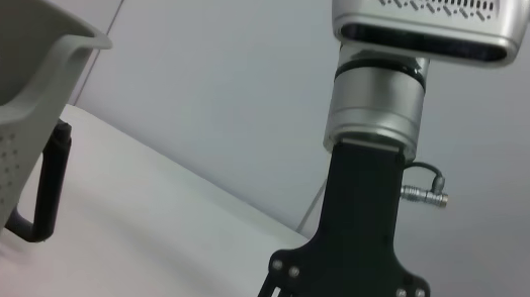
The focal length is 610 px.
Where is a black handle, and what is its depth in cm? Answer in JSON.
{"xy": [57, 150], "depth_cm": 43.0}
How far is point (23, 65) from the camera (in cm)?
36.3
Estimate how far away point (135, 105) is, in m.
0.93
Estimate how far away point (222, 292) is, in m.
0.58
